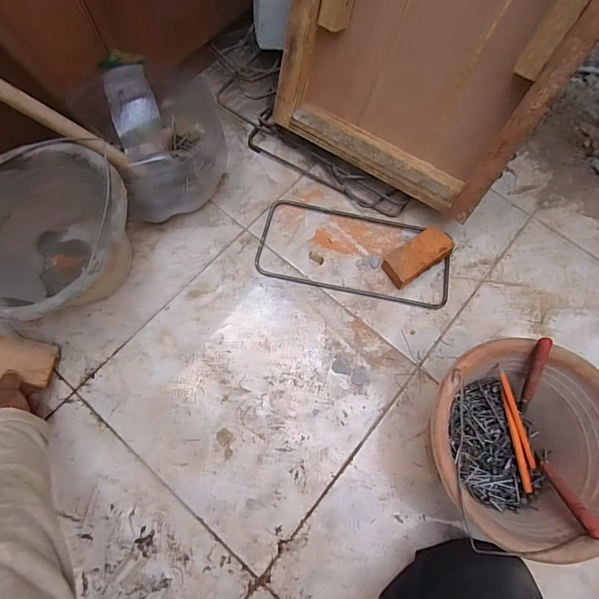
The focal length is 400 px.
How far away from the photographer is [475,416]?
0.568 metres

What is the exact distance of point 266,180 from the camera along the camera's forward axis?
0.794 metres

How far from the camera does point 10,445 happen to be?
43.6 cm

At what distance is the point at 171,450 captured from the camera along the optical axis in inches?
24.23

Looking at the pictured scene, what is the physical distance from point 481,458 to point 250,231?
0.531 metres

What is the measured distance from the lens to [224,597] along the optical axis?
555mm

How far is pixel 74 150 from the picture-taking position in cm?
58.1

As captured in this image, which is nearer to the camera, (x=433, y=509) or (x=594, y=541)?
(x=594, y=541)

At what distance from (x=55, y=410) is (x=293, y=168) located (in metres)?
0.603

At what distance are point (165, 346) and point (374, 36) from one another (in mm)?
607

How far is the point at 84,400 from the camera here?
2.082 ft

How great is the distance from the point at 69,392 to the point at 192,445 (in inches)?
8.55

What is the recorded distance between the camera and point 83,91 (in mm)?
668

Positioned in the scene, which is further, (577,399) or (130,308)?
(130,308)

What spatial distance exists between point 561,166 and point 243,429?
31.98 inches

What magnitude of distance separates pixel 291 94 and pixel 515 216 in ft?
1.604

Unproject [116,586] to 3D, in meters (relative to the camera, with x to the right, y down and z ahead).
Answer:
(-0.252, 0.396, 0.552)

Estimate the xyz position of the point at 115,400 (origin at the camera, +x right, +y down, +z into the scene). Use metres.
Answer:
(-0.293, 0.161, 0.636)

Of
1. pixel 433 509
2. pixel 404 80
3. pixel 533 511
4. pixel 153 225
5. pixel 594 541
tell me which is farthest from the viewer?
pixel 153 225

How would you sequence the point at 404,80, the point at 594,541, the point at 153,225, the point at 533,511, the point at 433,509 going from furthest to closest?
1. the point at 153,225
2. the point at 404,80
3. the point at 433,509
4. the point at 533,511
5. the point at 594,541

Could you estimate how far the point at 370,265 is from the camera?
738 millimetres

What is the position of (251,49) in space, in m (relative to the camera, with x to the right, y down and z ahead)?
(-0.105, -0.550, 0.879)

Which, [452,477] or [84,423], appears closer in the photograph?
[452,477]
